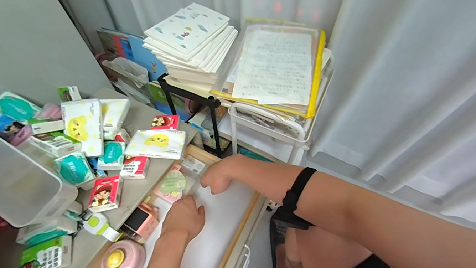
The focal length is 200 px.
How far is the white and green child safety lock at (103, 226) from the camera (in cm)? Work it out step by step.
Endpoints: (87, 215), (117, 240)
True size: about 8.1 cm
Size in the image = sqrt((117 - 87)^2 + (240 - 215)^2) = 39 px
Depth = focal length * true size / size in the image = 200 * 8.1 / 39 = 41.5 cm
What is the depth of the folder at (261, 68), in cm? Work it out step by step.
Endpoints: (212, 88), (315, 112)
True size: about 29.0 cm
Size in the image = sqrt((315 - 212)^2 + (112 - 88)^2) = 106 px
Depth = focal length * true size / size in the image = 200 * 29.0 / 106 = 54.7 cm
